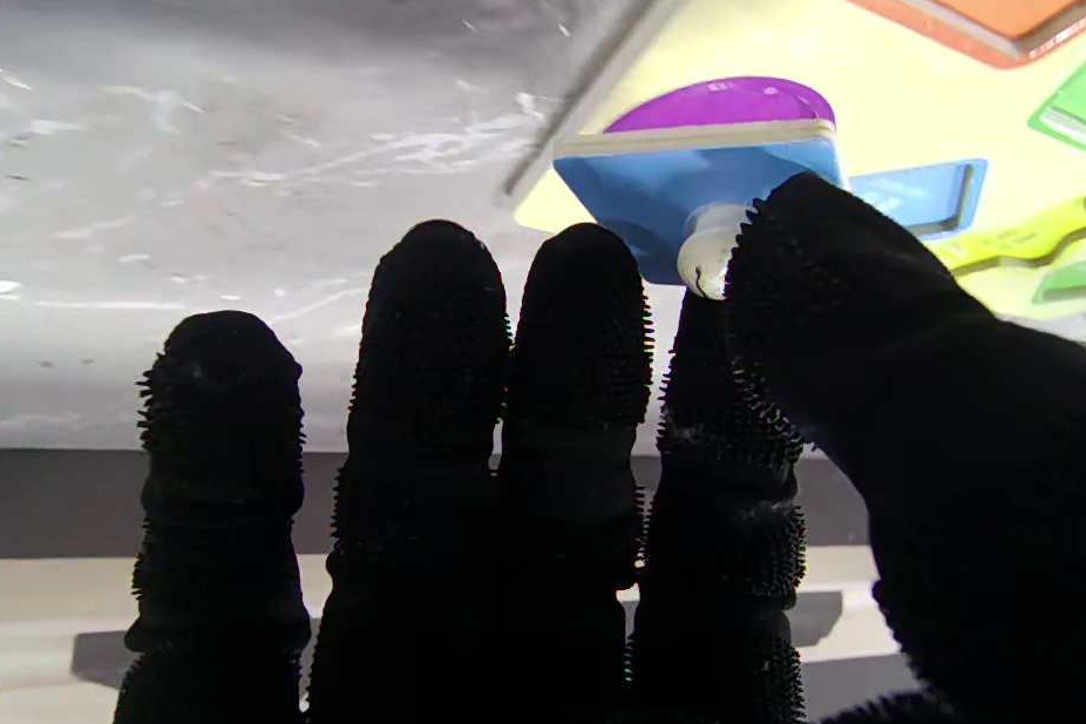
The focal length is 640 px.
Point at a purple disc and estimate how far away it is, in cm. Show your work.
Location: (744, 97)
Edges: (638, 106), (823, 98)
Span in the image = sqrt((823 - 638)^2 + (106 - 98)^2) = 185 px
True span: about 3.3 cm
Distance from the camera = focal length * true span / span in the image = 640 * 3.3 / 185 = 11.4 cm
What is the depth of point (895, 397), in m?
0.06
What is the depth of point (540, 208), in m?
0.14
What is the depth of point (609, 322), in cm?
9.6
